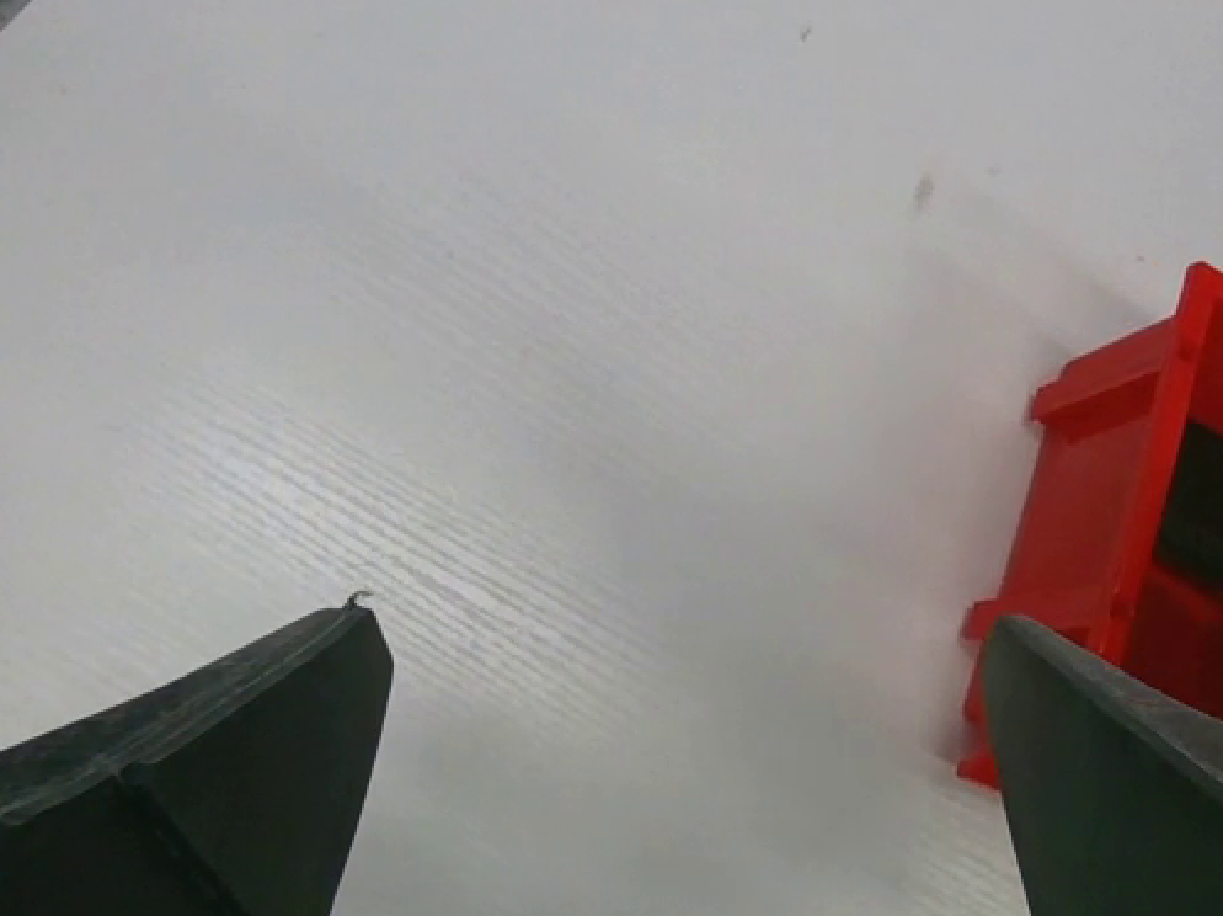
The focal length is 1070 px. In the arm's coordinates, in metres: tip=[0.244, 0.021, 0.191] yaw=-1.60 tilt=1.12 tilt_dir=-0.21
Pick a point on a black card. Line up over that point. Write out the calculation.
Black card: at (1207, 515)
Where the gripper would land: (494, 682)
Gap right in the image ≈ 0.266 m
Gap up in the image ≈ 0.068 m
Image right, in the arm's axes = (cos(yaw), sin(yaw)) = (cos(-1.60), sin(-1.60)) = (-0.029, -1.000)
Image up, in the arm's axes = (-sin(yaw), cos(yaw)) = (1.000, -0.029)
Move = gap right × image right + gap up × image up = 0.266 × (-0.029, -1.000) + 0.068 × (1.000, -0.029) = (0.060, -0.268) m
Goal = tip + move = (0.244, 0.021) + (0.060, -0.268) = (0.304, -0.247) m
Distance to move = √(0.060² + (-0.268)²) = 0.275 m
Lined up before the move (within 0.02 m)? 0.275 ≥ 0.02, so no
